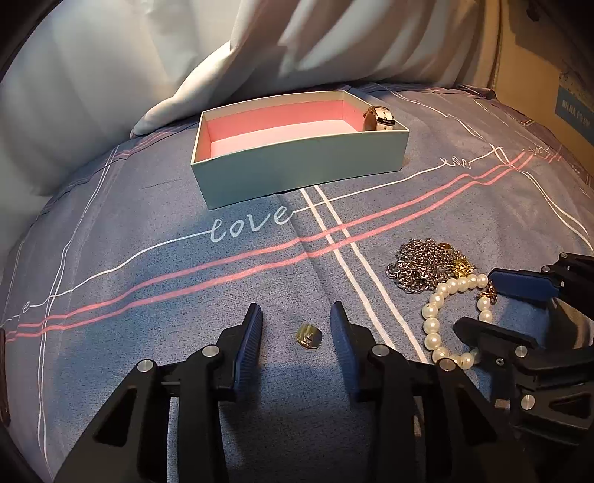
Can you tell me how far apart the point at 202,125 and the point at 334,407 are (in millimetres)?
274

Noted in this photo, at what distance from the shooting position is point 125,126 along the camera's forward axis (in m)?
0.326

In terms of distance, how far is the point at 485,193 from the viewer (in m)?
0.171

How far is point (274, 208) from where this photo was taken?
18.2 centimetres

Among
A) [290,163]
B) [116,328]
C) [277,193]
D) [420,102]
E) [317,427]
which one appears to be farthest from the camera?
[420,102]

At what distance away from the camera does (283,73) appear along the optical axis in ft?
0.998

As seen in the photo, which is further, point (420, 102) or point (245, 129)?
point (420, 102)

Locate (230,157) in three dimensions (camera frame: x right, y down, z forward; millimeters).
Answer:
(-49, -69, 156)

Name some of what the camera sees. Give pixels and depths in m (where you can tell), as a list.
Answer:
- watch (379, 118): 0.176 m
- cardboard box (550, 73)
- pale green box (297, 175): 0.187 m
- blue-grey sheet (149, 261): 0.152 m
- small gold ring (309, 335)

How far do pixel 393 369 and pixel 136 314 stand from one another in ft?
0.503

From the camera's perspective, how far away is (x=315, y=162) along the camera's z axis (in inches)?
7.16

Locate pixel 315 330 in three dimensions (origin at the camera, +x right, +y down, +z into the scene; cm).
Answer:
(1.0, 4.2, 11.6)

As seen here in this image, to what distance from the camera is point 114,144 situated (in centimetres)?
35.2

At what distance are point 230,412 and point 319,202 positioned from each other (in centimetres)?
16.2

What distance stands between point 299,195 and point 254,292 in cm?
9.8

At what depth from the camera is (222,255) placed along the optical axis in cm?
15.2

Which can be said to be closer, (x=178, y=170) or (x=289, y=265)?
(x=289, y=265)

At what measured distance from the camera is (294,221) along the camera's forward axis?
6.81 inches
